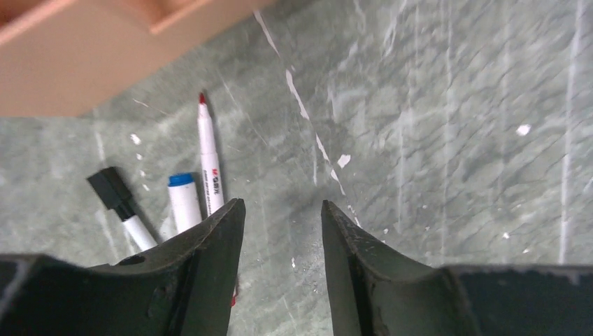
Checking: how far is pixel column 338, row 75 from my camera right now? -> about 17.9 centimeters
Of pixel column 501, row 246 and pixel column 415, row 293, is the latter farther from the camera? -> no
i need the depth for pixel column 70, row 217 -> about 19.3 centimeters
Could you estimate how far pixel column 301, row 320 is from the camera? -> about 20.5 centimeters
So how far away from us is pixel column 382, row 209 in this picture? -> about 19.2 centimeters
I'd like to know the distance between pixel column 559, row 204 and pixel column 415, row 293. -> about 21.2 centimeters
